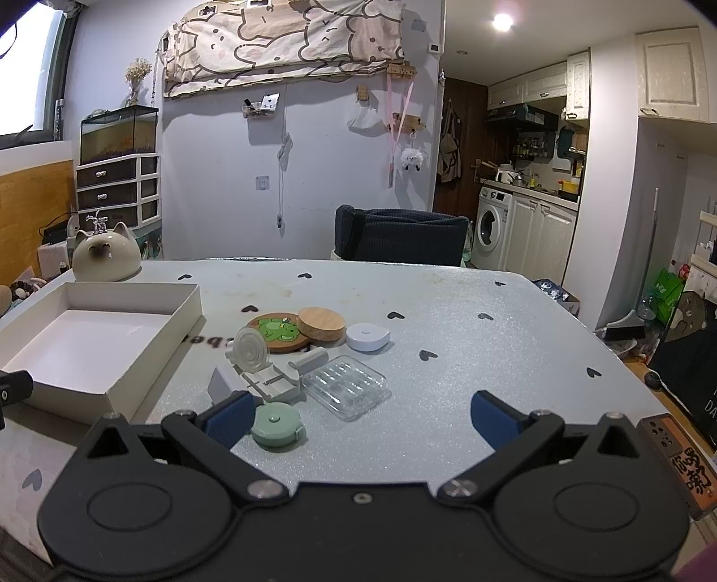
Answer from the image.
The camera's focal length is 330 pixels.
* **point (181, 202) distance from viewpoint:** 1208 millimeters
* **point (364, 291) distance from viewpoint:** 611 millimeters
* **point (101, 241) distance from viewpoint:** 535 millimeters
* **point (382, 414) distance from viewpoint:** 329 millimeters
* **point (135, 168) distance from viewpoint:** 932 millimeters
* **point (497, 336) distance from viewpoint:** 488 millimeters
